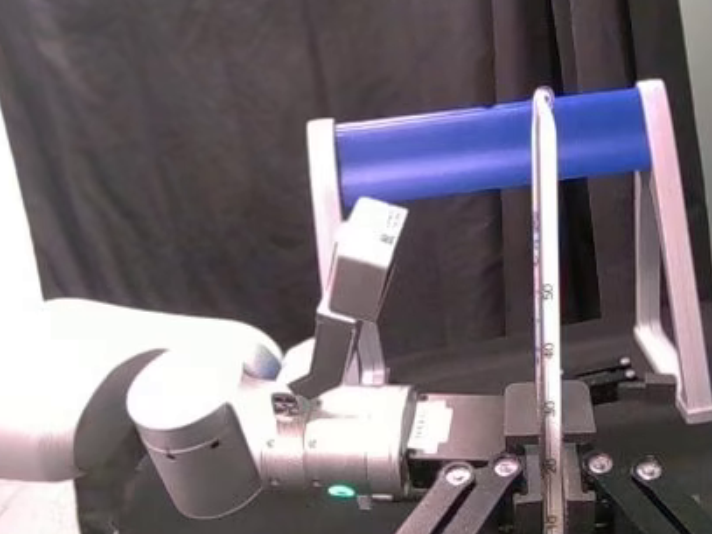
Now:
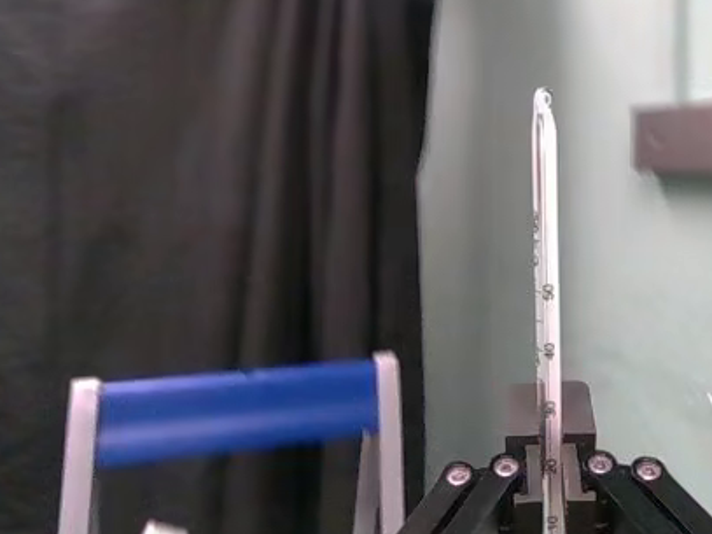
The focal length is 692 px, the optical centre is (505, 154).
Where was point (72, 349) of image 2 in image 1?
hidden
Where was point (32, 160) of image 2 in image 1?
out of view
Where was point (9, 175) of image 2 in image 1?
[267, 4]
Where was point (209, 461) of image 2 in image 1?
[487, 259]
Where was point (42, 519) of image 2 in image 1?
hidden
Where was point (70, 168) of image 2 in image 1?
out of view
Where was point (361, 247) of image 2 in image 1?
[609, 4]
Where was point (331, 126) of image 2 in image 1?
out of view
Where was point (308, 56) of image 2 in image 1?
out of view
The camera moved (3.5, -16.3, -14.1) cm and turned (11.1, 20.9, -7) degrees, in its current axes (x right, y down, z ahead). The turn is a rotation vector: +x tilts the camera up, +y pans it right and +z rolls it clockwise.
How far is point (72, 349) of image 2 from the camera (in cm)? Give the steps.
Same point in image 1: hidden, so can't triangulate
Depth by eye ≈ 120.8 cm
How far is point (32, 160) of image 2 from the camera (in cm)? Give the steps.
Same point in image 1: out of view, so can't triangulate
Depth by eye ≈ 120.5 cm
